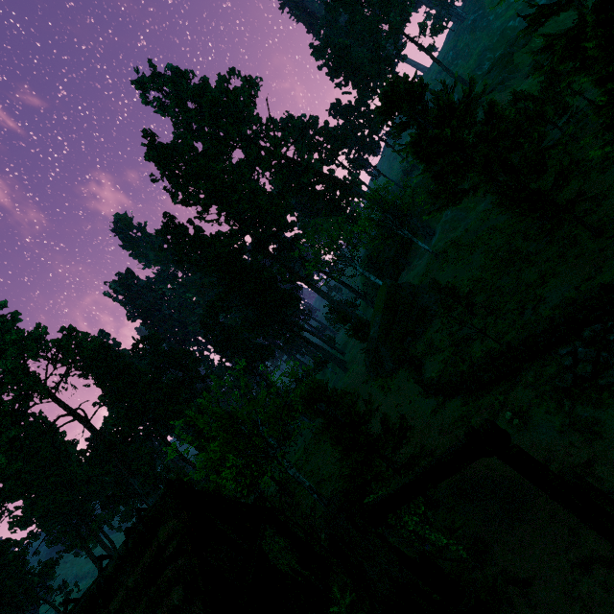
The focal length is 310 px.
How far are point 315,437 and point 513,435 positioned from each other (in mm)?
27112

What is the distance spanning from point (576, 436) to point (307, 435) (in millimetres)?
36351

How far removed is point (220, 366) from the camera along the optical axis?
72.4m

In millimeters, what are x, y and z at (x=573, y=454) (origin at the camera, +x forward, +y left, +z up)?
(7676, -6656, -3682)

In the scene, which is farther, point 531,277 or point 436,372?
point 436,372

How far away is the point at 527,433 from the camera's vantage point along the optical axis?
30.9 feet

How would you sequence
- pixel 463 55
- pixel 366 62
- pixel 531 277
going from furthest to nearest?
pixel 463 55 > pixel 366 62 > pixel 531 277

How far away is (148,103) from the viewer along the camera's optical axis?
2058 inches

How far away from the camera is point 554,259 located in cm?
1496

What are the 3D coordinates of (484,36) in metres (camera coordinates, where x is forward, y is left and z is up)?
(63.62, -36.88, 55.97)

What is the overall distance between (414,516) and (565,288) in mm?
11495

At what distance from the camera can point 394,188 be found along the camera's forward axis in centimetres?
7844

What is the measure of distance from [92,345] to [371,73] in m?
64.2

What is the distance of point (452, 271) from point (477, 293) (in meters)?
5.58

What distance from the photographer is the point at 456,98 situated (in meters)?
66.8

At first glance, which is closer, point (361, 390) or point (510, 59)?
point (361, 390)

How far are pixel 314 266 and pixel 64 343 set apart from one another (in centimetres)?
3453

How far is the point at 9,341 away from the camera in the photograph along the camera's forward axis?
36781 mm

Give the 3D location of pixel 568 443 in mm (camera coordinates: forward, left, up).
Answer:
(7977, -6793, -3552)

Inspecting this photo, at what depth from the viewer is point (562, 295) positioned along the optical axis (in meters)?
12.3

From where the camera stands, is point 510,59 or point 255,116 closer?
point 255,116

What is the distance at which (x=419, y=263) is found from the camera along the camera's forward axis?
47.3 m

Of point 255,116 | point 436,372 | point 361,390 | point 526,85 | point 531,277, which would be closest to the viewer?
point 531,277
